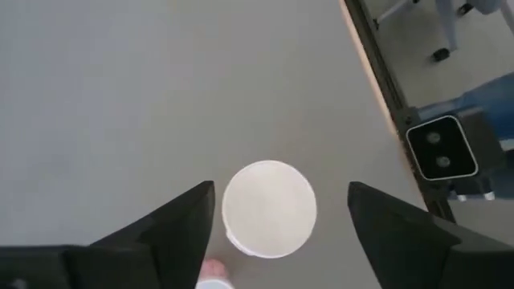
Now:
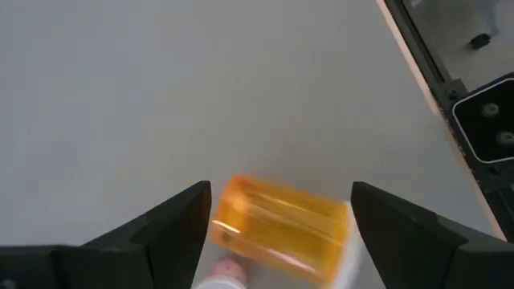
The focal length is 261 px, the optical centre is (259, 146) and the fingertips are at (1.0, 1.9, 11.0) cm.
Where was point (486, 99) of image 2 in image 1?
[431, 128]
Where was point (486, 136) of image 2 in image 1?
[429, 158]
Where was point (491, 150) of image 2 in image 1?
[433, 170]
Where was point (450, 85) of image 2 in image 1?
[406, 112]
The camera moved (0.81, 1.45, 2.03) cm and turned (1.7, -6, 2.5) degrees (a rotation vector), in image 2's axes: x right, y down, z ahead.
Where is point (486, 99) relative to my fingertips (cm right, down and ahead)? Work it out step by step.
Same point in image 1: (431, 128)
Lens distortion: small
Corrected for the turn = (431, 128) rotated by (-1.7, 6, -2.5) degrees = (472, 126)
Parallax in y = 126 - 99 = 27 px
Pixels from centre = 126 - 146 = -20 px
Depth = (focal length * move down - pixels from centre * move ahead) / parallax = (261 * 1.45 - (-20) * 2.03) / 27 = (378.45 - (-40.6)) / 27 = 419.05 / 27 = 15.5 cm
Right of the camera ~ 13.7 cm
Down from the camera ~ -2.9 cm
From the fingertips = (right, down, depth) - fingertips = (13.7, -2.9, 15.5) - (1.0, 1.9, 11.0) = (12.7, -4.8, 4.5) cm
Between the fingers? no
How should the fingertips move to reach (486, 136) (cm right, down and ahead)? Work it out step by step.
Same point in image 1: (429, 158)
Lens distortion: small
Corrected for the turn = (429, 158) rotated by (-1.7, 6, -2.5) degrees = (472, 158)
Parallax in y = 158 - 136 = 22 px
Pixels from centre = 158 - 146 = 12 px
Depth = (focal length * move down - pixels from centre * move ahead) / parallax = (261 * 1.45 - 12 * 2.03) / 22 = (378.45 - 24.36) / 22 = 354.09 / 22 = 16.1 cm
Right of the camera ~ 14.2 cm
Down from the camera ~ -0.6 cm
From the fingertips = (right, down, depth) - fingertips = (14.2, -0.6, 16.1) - (1.0, 1.9, 11.0) = (13.2, -2.5, 5.1) cm
Between the fingers? no
